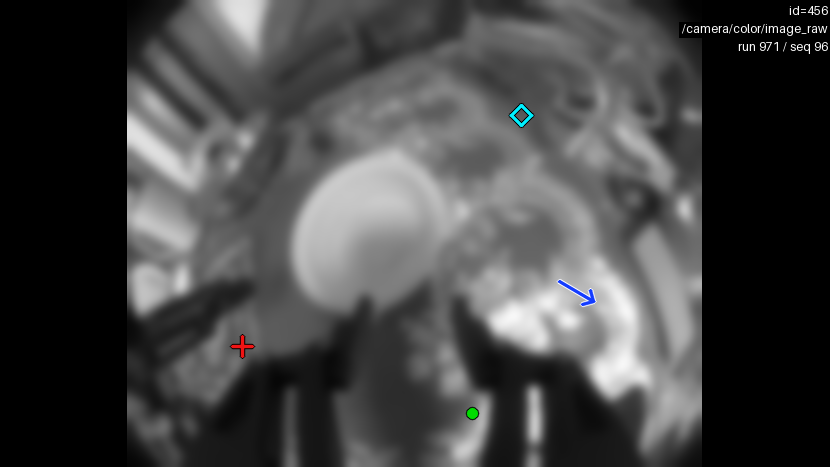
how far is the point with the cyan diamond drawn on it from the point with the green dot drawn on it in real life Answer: 13.2 inches
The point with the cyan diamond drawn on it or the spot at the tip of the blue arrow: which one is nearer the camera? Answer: The spot at the tip of the blue arrow
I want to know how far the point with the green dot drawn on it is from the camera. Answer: 5.6 inches
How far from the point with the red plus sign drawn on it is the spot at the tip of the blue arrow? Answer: 17.3 inches
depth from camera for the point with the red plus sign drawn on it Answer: 9.2 inches
